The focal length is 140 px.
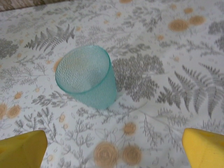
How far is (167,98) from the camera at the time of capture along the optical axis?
0.23m

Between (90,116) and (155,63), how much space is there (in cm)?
16.4

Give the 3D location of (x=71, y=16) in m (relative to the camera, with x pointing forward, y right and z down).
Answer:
(0.415, -0.129, -0.207)

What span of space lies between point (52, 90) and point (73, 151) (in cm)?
13.8

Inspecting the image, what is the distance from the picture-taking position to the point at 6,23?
47.7 cm

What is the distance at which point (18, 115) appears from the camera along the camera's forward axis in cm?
28.4

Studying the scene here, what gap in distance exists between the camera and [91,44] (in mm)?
337

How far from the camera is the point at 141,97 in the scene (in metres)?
0.24

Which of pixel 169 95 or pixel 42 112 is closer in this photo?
pixel 169 95

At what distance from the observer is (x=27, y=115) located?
0.914ft

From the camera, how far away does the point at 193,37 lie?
284mm

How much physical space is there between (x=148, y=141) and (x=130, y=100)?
0.07 meters

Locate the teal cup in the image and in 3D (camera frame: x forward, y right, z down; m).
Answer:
(87, 77), at (0.246, -0.046, -0.012)

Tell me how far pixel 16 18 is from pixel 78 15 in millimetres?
250

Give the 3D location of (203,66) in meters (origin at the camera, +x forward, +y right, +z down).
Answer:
(0.249, 0.166, -0.032)

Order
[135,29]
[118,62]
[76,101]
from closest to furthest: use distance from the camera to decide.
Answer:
[76,101]
[118,62]
[135,29]

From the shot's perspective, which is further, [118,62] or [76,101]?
[118,62]

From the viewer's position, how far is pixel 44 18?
0.44 m
